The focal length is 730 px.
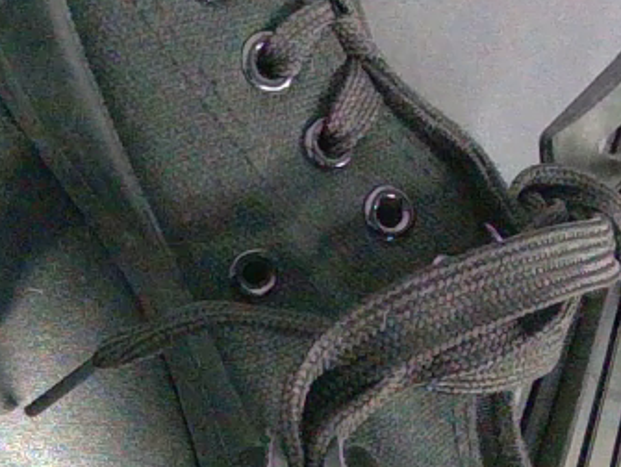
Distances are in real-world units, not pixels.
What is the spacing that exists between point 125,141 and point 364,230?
4.2 cm

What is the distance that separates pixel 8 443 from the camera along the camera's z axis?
12.2cm

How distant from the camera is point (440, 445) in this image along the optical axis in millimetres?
126

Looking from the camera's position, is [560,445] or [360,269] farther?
[560,445]

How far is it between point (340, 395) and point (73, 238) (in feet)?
0.215

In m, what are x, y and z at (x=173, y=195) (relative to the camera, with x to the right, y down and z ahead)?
(-0.021, -0.006, 0.112)

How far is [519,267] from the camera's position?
0.100 m

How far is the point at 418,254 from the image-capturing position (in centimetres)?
12.8

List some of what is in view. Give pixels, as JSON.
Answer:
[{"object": "laces", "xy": [447, 321]}]

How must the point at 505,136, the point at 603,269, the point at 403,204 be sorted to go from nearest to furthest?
1. the point at 603,269
2. the point at 403,204
3. the point at 505,136

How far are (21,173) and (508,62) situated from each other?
223mm

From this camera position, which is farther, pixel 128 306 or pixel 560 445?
pixel 560 445

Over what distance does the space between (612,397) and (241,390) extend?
264 millimetres

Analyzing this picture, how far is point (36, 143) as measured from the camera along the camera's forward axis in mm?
129

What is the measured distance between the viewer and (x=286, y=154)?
118 millimetres

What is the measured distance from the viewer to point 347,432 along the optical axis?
9.7cm

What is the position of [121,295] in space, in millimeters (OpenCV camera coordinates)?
(-37, 12, 142)

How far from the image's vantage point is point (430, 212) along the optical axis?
0.130m
